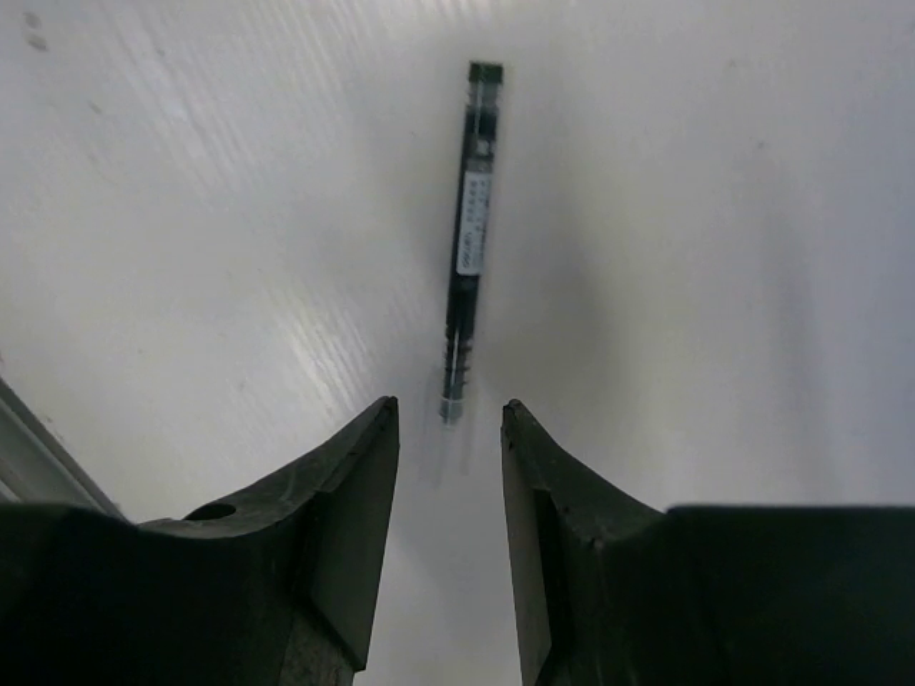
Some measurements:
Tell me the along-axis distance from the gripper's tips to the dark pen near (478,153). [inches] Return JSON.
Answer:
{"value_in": 2.3}
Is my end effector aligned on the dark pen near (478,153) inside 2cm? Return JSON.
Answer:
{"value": false}
